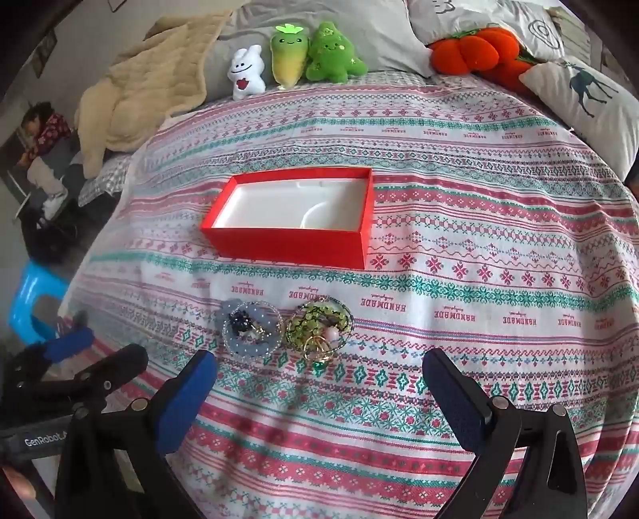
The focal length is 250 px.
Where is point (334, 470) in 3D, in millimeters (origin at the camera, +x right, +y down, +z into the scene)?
(9, 133, 136)

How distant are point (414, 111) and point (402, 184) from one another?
0.182 m

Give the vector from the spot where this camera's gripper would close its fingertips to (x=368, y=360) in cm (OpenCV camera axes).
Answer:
(3.4, 2.2, 4.5)

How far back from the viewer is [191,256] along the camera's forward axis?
259 millimetres

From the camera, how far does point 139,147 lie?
0.477 meters

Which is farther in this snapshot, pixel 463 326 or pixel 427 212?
pixel 427 212

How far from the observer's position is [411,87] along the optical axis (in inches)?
12.13

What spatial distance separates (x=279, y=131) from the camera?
319mm

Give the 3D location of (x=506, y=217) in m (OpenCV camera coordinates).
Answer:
(0.201, -0.069, 0.206)

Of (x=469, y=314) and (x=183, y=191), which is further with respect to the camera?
(x=183, y=191)

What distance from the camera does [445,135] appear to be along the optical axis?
0.279 metres

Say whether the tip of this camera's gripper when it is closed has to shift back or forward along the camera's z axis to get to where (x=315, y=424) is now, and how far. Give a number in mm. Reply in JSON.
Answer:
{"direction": "forward", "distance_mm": 23}

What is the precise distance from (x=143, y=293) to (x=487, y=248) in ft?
1.252

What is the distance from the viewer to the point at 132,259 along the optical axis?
26.8 centimetres

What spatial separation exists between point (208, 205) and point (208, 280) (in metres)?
0.118

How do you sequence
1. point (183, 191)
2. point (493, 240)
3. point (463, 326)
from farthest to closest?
point (183, 191) > point (493, 240) > point (463, 326)

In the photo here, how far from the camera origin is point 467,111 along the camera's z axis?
27.9cm

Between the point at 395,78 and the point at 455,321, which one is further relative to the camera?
the point at 395,78

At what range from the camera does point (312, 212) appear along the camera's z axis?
213mm

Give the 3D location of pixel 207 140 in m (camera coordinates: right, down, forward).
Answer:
(-0.201, -0.249, 0.351)

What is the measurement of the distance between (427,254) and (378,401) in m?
0.130

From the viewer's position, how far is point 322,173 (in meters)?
0.229

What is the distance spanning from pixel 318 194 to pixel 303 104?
25.7cm

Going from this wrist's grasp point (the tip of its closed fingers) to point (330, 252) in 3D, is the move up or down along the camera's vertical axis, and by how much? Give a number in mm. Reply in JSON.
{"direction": "up", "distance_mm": 60}

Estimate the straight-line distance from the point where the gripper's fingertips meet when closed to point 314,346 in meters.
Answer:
0.062

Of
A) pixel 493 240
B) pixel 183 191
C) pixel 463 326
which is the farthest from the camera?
pixel 183 191

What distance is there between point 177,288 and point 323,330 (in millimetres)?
172
